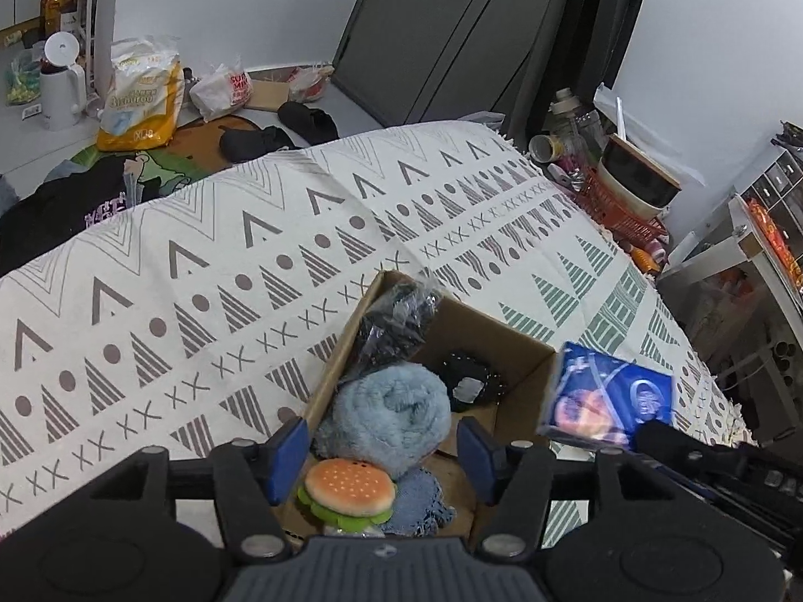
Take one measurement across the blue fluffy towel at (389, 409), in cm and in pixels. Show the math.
Actual size ≈ 7.2 cm
Opposite edges: (373, 464), (404, 363)
Size in the image = √((404 − 373)² + (464 − 363)²) = 106 px
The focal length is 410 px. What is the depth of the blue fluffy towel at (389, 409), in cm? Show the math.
Distance = focal length × actual size ÷ size in the image = 410 × 7.2 ÷ 106 = 27.8 cm
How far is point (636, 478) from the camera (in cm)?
8.0
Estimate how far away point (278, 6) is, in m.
1.036
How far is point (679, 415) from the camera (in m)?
0.465
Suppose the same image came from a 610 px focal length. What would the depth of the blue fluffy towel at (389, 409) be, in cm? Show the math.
Distance = focal length × actual size ÷ size in the image = 610 × 7.2 ÷ 106 = 41.4 cm
